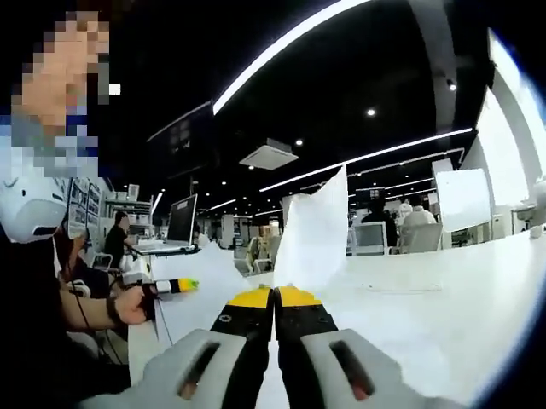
Relative to the camera, pixel <313, 64> sits at a depth of 1.733 meters.
Relative to the camera, pixel <374, 150> sits at a depth of 3.699 meters.
Relative to the camera, pixel <332, 296> sits at a depth of 0.442 meters.
Relative to the camera, pixel <215, 149> sits at a depth of 0.787 meters.
Relative to the camera, pixel <415, 286> sits at a depth of 0.351 meters.
Relative to the camera, pixel <211, 118> sits at a depth of 0.769 meters.
Looking through the camera, pixel <206, 194> is about 5.690 meters away.
The Euclidean distance from pixel <374, 150> to pixel <332, 296> measures 4.285 meters.
